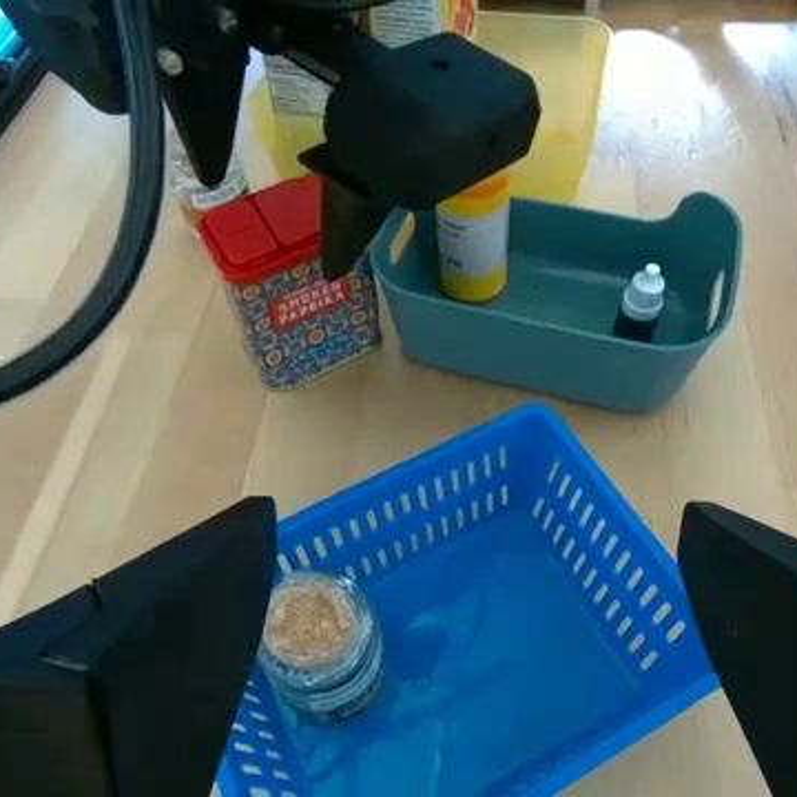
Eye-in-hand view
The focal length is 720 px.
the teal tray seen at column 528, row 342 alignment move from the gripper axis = Right 3.9 centimeters; down 2.3 centimeters
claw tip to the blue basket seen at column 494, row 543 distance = 19.0 centimeters
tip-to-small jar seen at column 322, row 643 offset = Left 3.7 centimeters; down 8.8 centimeters; forward 8.5 centimeters
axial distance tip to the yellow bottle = 24.3 centimeters
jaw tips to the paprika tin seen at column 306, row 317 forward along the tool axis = 22.0 centimeters
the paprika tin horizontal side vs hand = Left
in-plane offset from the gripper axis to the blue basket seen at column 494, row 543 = Right 2.4 centimeters; down 9.8 centimeters
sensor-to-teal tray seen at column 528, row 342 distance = 30.4 centimeters
